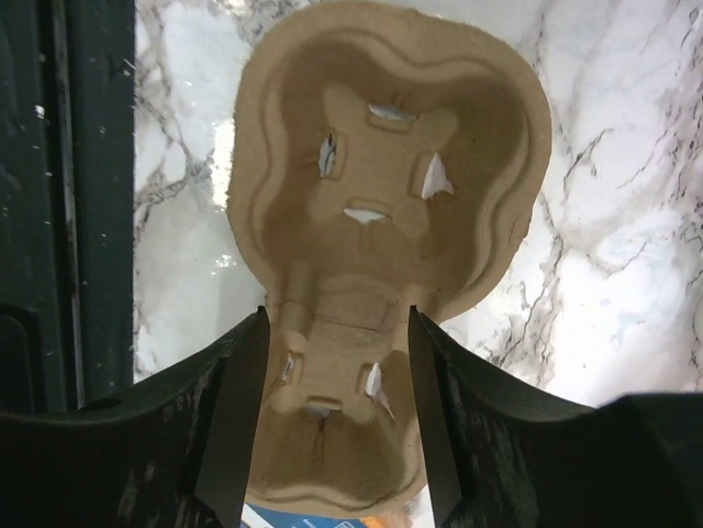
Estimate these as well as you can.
How far does the camera sit from the point at (546, 344)? 226 millimeters.
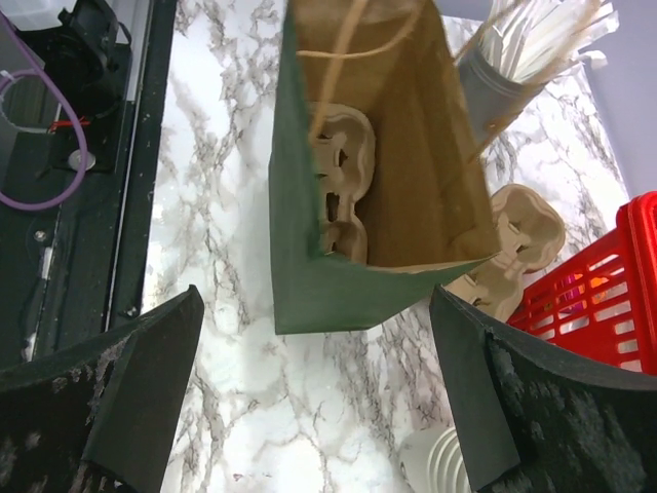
How far does the camera sit from the point at (628, 126)? 655 millimeters.
